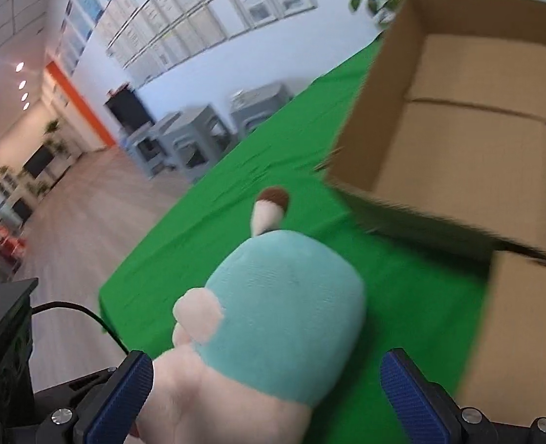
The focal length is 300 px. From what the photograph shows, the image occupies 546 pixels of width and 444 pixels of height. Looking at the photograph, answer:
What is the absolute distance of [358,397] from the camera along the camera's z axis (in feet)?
0.580

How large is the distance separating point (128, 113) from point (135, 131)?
0.421 m

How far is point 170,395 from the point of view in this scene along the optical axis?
0.137 metres

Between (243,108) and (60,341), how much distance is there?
8.062 ft

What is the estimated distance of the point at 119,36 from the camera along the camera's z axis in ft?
8.962

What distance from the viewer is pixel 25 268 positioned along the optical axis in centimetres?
419.5

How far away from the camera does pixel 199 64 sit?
2325mm

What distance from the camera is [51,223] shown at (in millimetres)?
4764

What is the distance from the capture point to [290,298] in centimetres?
16.5

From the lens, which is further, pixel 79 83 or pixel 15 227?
pixel 15 227

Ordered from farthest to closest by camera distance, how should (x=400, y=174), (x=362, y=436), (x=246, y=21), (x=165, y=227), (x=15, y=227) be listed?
1. (x=15, y=227)
2. (x=246, y=21)
3. (x=165, y=227)
4. (x=400, y=174)
5. (x=362, y=436)

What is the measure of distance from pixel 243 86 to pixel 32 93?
7.438 metres

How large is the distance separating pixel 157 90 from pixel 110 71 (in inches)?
49.76

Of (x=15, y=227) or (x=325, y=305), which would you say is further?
(x=15, y=227)

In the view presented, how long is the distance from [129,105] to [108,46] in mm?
960

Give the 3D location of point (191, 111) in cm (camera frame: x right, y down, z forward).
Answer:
(-69.7, -98.7, 246.1)

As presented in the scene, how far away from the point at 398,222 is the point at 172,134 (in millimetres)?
2492

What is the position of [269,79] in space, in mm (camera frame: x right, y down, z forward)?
(-17, -1018, 1969)

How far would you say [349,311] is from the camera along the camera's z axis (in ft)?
0.569

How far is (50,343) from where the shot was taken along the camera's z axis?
83.30 inches

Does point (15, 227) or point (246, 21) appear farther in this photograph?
point (15, 227)

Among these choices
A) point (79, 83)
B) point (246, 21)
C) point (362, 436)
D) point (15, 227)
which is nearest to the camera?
point (362, 436)

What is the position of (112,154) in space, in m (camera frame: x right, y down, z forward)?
(-3.150, -1.429, 5.268)
